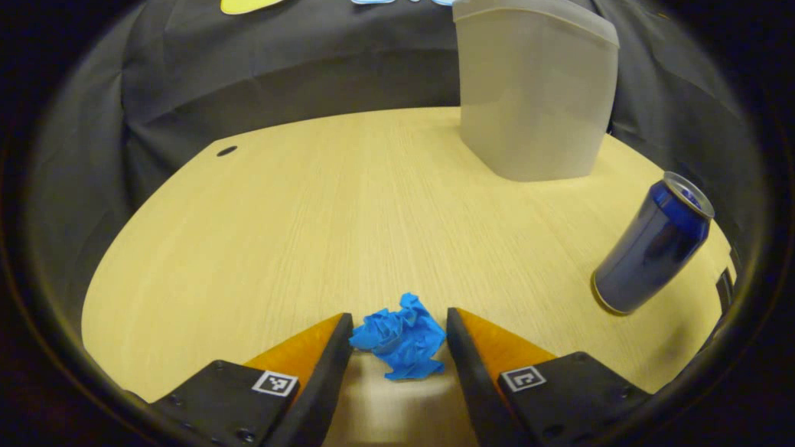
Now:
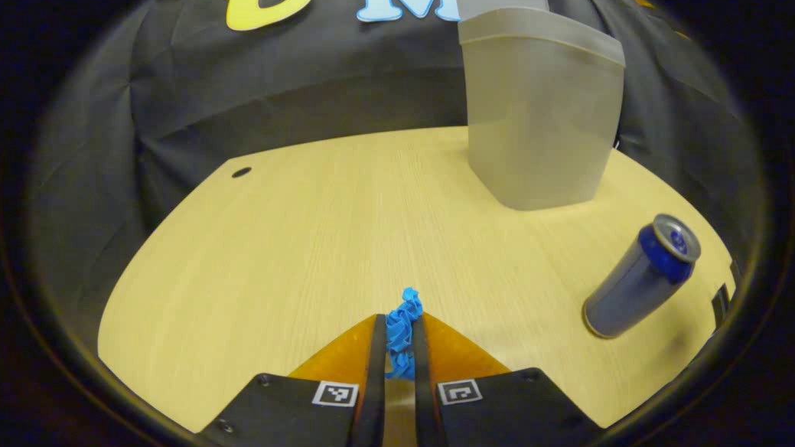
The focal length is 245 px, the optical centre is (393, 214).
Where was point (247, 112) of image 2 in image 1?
[235, 93]
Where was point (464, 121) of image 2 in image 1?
[456, 100]
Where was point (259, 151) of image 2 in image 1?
[246, 131]
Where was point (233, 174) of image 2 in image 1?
[218, 153]
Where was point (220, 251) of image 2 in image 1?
[199, 226]
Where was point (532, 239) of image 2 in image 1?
[531, 211]
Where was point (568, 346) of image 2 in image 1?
[579, 321]
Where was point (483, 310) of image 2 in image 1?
[485, 281]
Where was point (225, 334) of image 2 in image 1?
[197, 311]
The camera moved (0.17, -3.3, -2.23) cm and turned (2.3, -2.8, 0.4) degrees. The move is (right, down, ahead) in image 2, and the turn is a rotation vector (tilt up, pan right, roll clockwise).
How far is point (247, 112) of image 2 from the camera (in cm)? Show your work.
In image 1: (235, 93)
Lens distortion: too large to triangulate
Depth ≈ 63.8 cm
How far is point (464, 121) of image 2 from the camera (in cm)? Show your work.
In image 1: (456, 100)
Lens distortion: too large to triangulate
Depth ≈ 71.0 cm
